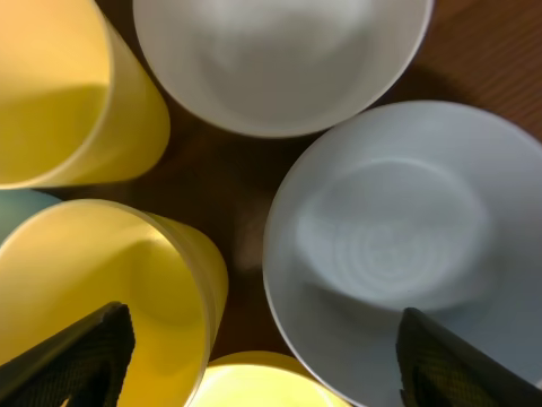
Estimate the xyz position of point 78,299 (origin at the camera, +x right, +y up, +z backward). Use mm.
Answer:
(-80, -39, -148)

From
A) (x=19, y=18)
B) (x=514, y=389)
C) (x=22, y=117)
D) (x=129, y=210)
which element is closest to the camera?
(x=514, y=389)

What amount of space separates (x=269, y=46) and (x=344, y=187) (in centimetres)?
8.1

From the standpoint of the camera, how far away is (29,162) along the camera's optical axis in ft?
0.485

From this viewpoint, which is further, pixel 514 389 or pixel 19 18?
pixel 19 18

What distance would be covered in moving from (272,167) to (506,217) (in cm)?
10.8

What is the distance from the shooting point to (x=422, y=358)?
0.265 feet

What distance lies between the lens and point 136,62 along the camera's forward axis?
13.5cm

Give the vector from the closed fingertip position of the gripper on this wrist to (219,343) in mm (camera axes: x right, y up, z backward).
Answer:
(-23, -37, -92)

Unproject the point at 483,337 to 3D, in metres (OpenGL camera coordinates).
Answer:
(0.091, -0.057, -0.159)

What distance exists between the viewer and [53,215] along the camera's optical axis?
110 millimetres

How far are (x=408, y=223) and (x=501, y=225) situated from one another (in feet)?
0.129

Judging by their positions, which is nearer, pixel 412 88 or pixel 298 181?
pixel 298 181

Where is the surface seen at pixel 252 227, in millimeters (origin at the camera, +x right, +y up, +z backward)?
(-10, -12, -187)

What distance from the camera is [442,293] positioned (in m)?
0.178

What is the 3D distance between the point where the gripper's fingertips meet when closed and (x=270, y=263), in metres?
0.050

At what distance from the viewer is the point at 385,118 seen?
0.142m

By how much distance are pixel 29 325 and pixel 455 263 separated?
0.181 metres

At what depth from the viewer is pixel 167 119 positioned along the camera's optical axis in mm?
182

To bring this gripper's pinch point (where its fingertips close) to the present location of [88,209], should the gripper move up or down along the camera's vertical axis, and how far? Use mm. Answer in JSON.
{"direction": "up", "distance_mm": 32}

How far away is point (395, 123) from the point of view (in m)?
0.147

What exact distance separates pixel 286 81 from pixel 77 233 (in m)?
0.120

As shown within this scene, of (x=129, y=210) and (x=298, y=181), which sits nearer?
(x=129, y=210)

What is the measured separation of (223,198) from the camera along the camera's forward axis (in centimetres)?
18.8

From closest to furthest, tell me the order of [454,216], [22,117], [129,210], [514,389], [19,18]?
[514,389], [129,210], [19,18], [22,117], [454,216]

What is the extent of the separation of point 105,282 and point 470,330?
0.551 ft

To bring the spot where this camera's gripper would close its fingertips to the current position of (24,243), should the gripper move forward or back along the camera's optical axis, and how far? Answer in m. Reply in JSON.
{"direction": "forward", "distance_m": 0.018}
